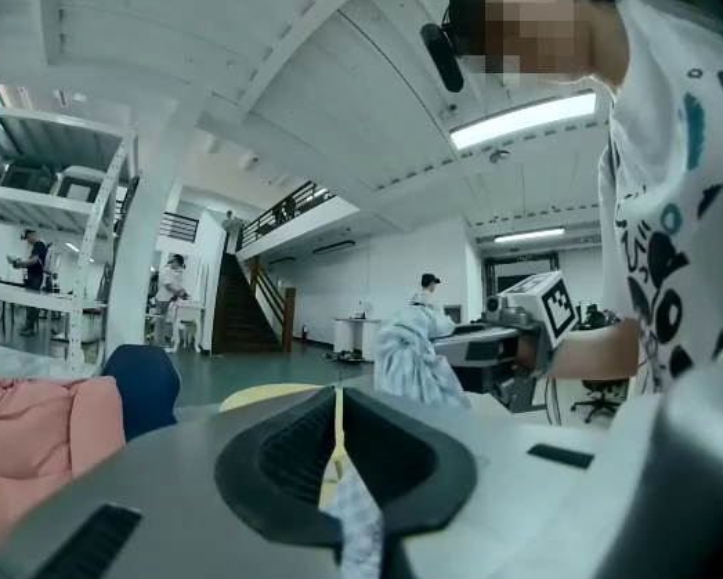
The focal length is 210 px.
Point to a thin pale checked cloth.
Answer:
(361,543)

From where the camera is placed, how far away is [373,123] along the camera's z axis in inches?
67.94

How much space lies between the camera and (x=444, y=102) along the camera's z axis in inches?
56.11

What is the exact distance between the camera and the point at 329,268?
499.6 centimetres

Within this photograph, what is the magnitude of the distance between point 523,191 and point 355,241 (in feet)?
10.820

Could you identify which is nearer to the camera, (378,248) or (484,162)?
(484,162)

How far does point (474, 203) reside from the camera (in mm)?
3090

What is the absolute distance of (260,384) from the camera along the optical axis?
196.9 cm

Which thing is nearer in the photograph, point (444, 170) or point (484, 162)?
point (484, 162)

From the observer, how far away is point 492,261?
5.190m

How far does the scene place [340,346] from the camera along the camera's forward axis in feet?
13.281

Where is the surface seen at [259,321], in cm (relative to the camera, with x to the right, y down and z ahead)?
(-222.0, 70.9, 419.0)

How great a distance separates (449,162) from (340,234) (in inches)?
108.04

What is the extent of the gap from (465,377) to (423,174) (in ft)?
9.087

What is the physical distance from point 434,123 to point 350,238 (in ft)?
10.357

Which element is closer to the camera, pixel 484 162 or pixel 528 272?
pixel 484 162

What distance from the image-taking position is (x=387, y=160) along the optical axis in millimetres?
2278

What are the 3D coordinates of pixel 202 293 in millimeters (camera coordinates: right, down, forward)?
(-2759, 83, 3031)
